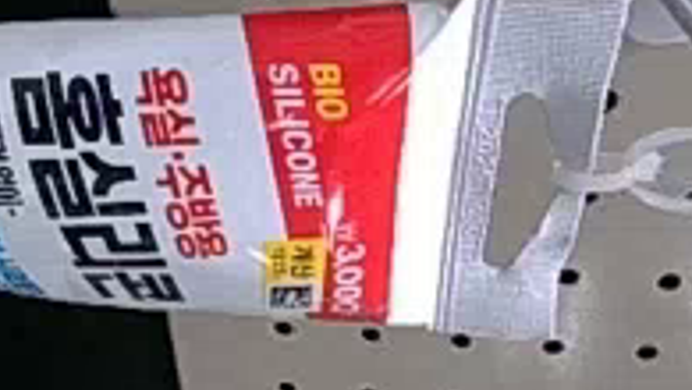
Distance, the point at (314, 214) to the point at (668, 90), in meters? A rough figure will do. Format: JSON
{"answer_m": 0.14}

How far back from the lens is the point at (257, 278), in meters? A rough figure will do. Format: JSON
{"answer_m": 0.09}

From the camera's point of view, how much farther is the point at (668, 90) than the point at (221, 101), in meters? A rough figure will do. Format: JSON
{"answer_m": 0.11}

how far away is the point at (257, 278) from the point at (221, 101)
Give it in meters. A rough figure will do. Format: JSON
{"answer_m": 0.02}

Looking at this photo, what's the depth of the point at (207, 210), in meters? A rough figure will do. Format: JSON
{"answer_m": 0.09}

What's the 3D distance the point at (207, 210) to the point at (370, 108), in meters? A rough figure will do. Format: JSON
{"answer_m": 0.02}

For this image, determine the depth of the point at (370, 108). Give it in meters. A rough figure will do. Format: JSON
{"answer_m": 0.09}

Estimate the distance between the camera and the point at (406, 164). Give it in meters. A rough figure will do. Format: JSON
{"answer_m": 0.09}

